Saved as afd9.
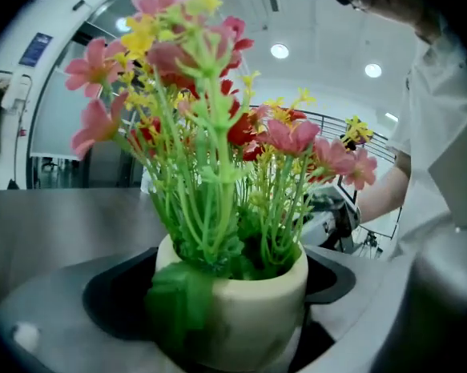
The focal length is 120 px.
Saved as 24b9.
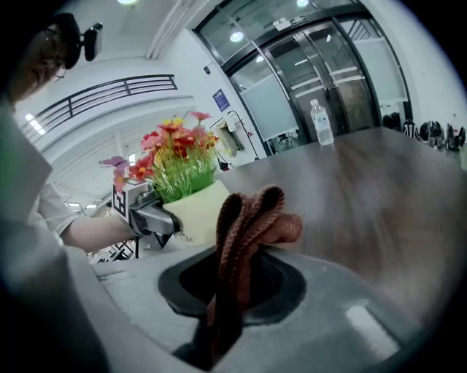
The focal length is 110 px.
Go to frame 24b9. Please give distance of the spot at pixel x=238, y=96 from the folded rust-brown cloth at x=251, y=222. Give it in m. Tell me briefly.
Somewhere around 2.92 m.
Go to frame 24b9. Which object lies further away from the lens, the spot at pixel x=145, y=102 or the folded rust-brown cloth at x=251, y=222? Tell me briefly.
the spot at pixel x=145, y=102
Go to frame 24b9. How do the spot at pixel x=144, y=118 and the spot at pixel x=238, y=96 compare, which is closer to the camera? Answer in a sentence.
The spot at pixel x=144, y=118 is closer.
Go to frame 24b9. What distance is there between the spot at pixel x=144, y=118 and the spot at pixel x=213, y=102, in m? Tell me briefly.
1.57 m or so.
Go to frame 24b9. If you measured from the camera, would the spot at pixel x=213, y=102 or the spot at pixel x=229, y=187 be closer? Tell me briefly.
The spot at pixel x=229, y=187, I think.
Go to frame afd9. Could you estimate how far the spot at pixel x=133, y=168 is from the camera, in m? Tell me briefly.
1.98 m.
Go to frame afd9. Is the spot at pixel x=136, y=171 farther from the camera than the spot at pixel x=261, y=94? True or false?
false
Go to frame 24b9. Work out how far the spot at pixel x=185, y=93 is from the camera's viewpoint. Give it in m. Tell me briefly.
2.17 m or so.
